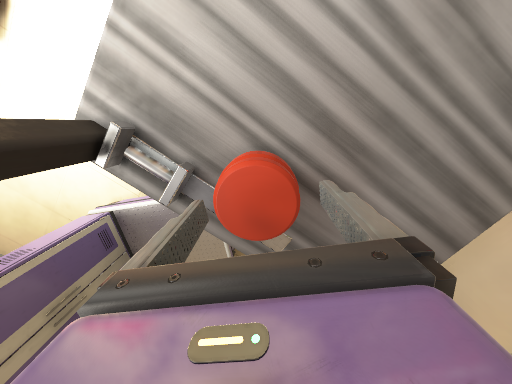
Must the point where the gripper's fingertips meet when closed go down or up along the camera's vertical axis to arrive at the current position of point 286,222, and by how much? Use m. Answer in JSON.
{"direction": "down", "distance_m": 0.027}

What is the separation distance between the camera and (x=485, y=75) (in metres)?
0.265

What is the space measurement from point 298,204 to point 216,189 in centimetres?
9.8

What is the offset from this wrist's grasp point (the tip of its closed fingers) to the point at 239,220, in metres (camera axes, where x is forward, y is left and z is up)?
(0.051, 0.025, -0.025)

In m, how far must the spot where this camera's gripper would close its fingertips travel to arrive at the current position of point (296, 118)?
0.175

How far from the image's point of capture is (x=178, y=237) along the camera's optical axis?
0.438 ft

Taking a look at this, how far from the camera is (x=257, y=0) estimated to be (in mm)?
251

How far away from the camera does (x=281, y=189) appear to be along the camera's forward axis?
22.0cm

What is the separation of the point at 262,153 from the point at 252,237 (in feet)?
0.352

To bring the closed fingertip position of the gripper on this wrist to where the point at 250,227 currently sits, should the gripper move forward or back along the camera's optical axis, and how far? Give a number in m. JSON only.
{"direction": "forward", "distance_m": 0.053}

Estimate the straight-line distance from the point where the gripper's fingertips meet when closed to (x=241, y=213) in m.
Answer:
0.055

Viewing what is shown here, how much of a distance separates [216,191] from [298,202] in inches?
3.84

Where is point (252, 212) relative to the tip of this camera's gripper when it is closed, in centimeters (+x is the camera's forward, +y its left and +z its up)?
(4.6, 0.9, -1.5)

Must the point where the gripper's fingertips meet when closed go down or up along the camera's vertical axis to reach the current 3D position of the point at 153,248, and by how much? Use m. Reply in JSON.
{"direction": "down", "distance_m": 0.024}

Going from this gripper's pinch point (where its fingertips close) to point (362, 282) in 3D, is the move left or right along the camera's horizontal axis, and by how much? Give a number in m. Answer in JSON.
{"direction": "right", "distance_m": 0.025}

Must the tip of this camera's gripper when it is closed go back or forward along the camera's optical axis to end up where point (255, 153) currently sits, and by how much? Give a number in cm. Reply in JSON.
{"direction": "forward", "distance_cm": 5.7}

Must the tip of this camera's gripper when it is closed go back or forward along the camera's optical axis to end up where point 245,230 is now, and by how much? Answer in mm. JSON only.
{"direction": "forward", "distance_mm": 55}

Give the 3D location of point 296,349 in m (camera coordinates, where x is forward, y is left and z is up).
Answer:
(0.041, -0.009, -0.033)

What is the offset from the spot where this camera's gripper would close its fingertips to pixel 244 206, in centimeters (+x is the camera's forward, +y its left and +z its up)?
(4.4, 1.9, -0.8)

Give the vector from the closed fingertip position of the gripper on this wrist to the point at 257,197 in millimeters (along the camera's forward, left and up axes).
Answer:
(40, 3, 3)
